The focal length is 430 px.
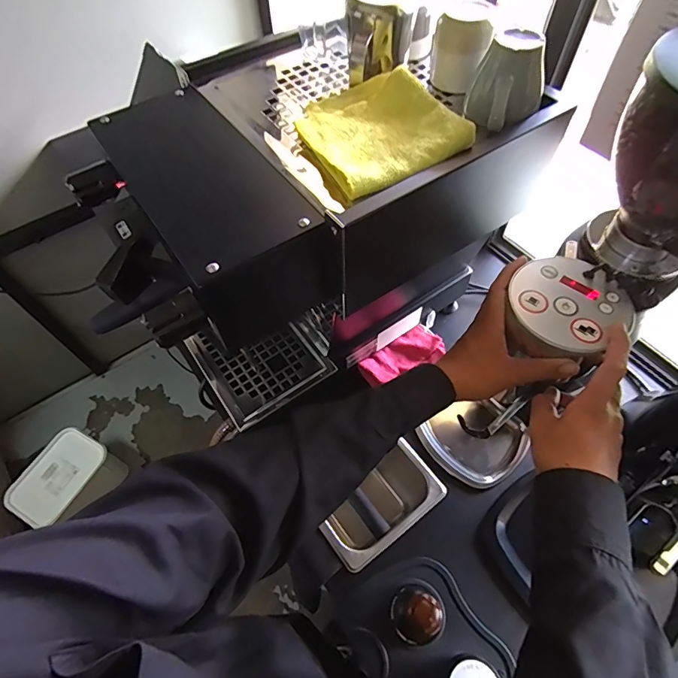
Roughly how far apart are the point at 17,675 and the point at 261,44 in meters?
0.647

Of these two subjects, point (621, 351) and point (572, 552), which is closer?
point (572, 552)

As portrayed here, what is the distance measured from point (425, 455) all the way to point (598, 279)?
0.334 metres

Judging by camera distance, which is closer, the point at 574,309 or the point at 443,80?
the point at 574,309

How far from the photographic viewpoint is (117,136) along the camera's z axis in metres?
0.498

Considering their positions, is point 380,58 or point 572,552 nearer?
point 572,552

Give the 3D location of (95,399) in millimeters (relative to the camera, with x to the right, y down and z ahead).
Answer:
(-967, 240, 1709)

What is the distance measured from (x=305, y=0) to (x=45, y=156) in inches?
36.50

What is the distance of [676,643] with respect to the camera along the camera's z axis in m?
0.507

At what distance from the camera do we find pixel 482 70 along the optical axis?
1.498 feet

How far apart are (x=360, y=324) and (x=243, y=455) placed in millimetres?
308

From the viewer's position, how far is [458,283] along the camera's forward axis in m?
0.718

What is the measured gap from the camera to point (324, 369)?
0.630 m

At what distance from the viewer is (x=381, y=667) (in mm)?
513

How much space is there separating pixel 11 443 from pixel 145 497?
166.1 centimetres

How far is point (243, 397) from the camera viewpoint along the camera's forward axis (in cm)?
61.1

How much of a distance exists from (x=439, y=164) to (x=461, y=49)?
17.1 cm

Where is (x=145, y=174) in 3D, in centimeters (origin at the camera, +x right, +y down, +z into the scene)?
(-23.3, -19.8, 51.8)

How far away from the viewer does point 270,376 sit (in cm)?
62.5

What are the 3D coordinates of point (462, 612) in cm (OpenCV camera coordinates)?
(15.3, 33.8, 53.2)

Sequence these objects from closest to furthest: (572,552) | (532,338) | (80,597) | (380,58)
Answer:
(80,597) < (572,552) < (532,338) < (380,58)

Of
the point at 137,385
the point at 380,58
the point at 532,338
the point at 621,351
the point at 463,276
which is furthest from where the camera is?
the point at 137,385

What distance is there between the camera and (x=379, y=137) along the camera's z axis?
44.7 cm
